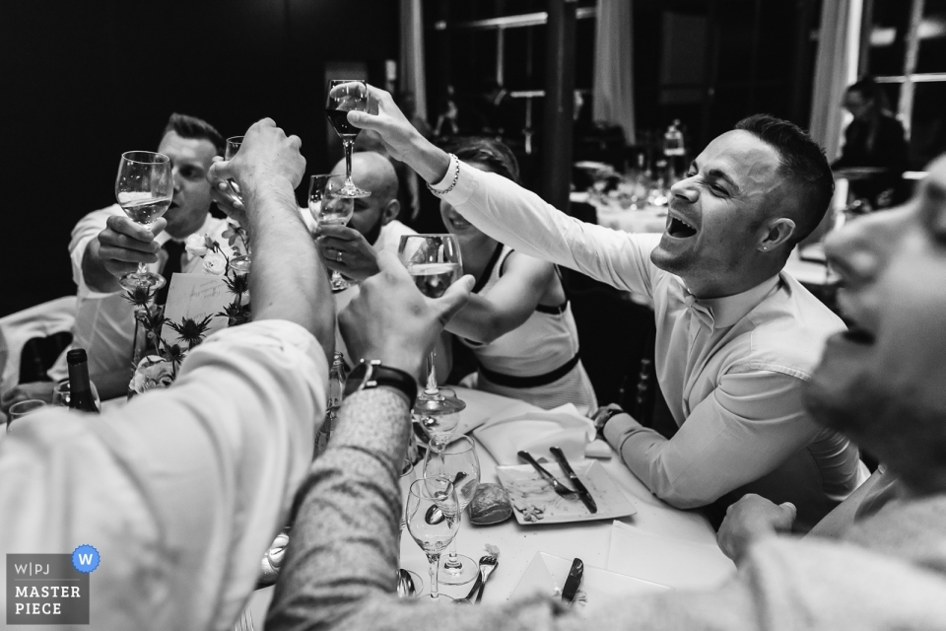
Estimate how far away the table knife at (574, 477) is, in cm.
153.5
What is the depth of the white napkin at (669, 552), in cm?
132.0
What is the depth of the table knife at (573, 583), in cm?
118.1
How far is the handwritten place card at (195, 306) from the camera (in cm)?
129.8
